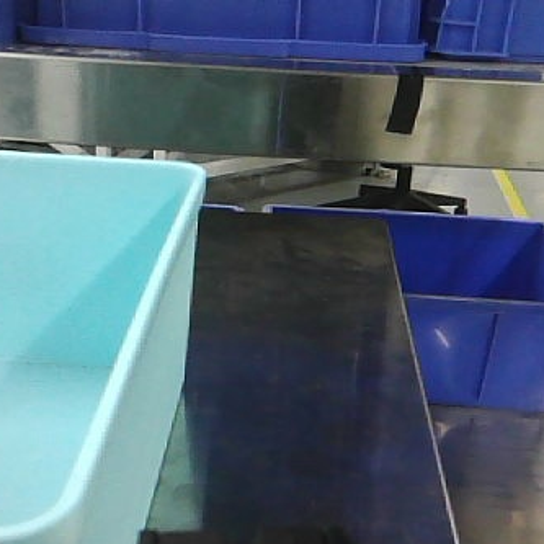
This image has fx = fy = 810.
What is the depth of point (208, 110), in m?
0.563
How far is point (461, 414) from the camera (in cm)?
119.9
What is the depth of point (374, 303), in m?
0.486
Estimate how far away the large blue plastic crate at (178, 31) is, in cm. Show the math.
Real size ~ 34.8 cm
Opposite edges: (22, 31), (419, 31)
Size in the image = 419 - 22 = 397 px
Depth = focal length * real size / size in the image = 810 * 34.8 / 397 = 71.0 cm
